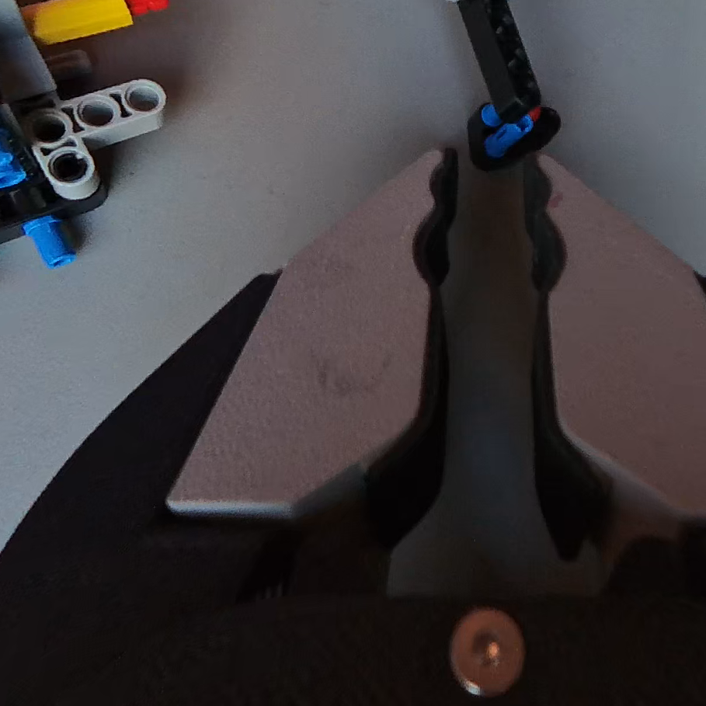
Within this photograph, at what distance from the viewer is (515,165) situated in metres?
0.151

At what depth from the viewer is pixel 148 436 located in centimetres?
8.2

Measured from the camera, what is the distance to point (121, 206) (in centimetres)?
13.6

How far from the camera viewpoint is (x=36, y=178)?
0.125 metres

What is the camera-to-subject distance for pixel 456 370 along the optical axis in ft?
0.482

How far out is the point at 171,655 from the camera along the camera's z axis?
0.061 m

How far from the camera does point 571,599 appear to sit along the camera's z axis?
0.056 m

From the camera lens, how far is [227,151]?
139 mm

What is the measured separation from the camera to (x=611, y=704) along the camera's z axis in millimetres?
51
